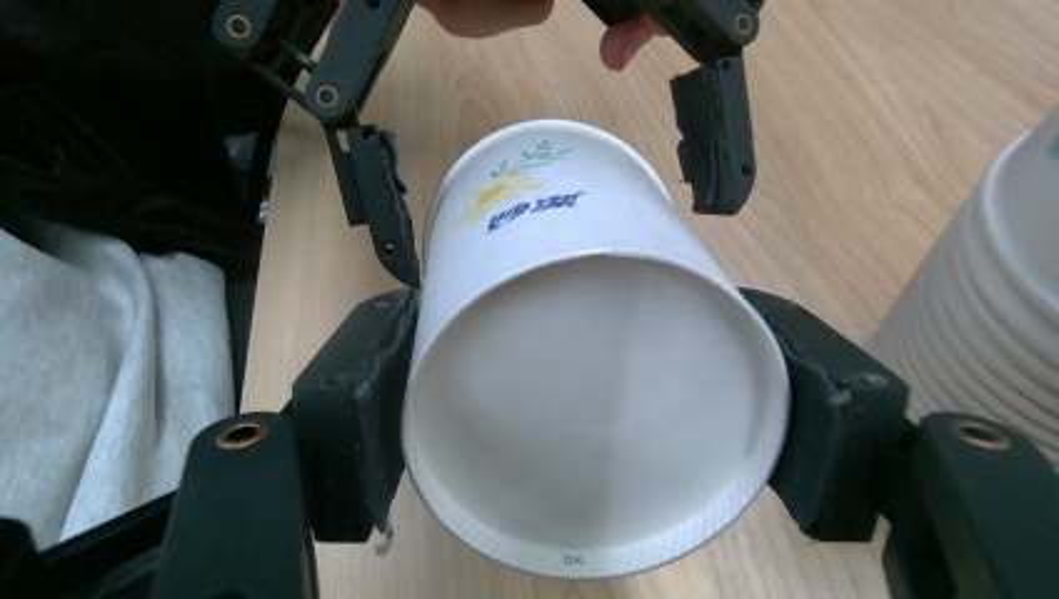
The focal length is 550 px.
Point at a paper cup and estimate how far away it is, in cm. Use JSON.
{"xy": [598, 400], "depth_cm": 7.2}
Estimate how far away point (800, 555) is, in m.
0.171
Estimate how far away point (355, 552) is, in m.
0.195
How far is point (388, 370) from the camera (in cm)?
7.5
